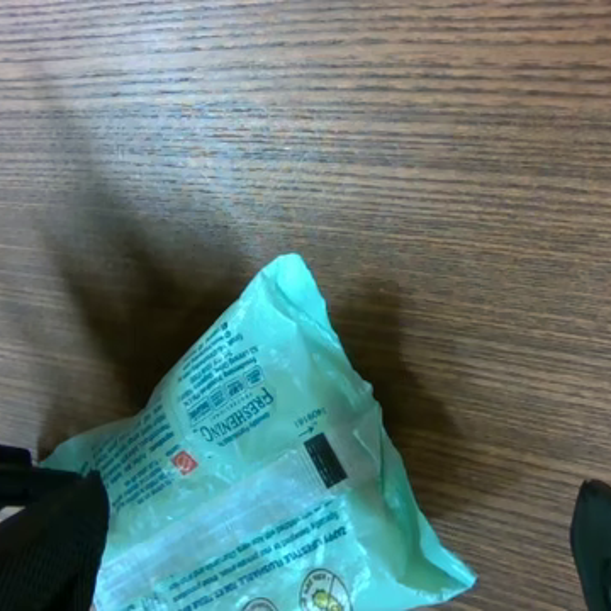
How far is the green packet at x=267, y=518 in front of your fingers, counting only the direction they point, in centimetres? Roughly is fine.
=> 2cm
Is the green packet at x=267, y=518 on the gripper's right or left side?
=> left
